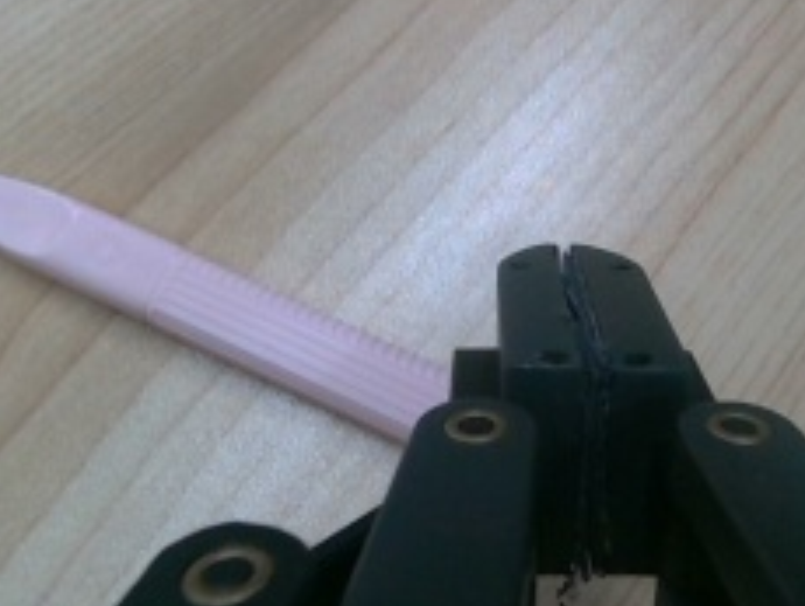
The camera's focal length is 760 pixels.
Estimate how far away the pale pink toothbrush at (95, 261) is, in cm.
11.8
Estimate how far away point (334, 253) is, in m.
0.124
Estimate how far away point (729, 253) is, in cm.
12.9
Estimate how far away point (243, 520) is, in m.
0.110
